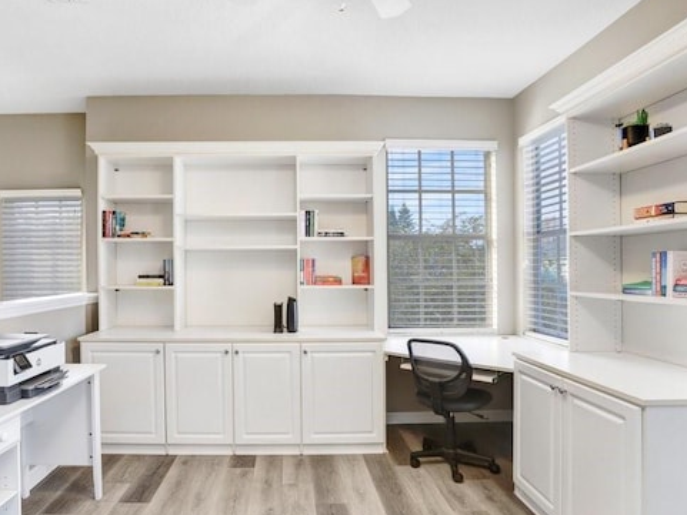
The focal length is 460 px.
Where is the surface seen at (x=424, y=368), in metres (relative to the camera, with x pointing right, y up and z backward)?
(0.53, -0.74, -3.05)

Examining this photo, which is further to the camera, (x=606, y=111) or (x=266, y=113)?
(x=266, y=113)

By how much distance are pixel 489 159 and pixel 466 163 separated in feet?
0.66

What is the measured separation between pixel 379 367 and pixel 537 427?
113cm

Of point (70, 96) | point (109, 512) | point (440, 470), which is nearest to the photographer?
point (109, 512)

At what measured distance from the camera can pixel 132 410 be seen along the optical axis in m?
3.19

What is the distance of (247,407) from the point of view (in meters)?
3.24

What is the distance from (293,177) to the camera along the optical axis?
3.85 metres

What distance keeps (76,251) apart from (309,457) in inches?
112

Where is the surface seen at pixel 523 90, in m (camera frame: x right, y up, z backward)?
(1.47, 1.38, -3.95)

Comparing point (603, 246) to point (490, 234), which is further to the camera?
point (490, 234)

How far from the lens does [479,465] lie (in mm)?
3086

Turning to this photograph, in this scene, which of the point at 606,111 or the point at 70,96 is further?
the point at 70,96

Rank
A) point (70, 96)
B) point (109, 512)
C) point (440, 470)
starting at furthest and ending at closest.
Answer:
1. point (70, 96)
2. point (440, 470)
3. point (109, 512)

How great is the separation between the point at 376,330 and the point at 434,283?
791mm

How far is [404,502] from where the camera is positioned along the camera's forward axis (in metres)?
2.68

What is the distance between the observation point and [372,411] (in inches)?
131

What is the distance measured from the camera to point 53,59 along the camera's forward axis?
3062 mm

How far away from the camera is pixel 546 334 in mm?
3735

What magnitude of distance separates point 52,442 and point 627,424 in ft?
9.59

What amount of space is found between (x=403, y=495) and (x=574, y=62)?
309cm

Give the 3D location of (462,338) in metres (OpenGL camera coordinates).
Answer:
(0.97, -0.68, -3.87)

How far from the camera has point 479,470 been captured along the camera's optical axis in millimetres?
3153
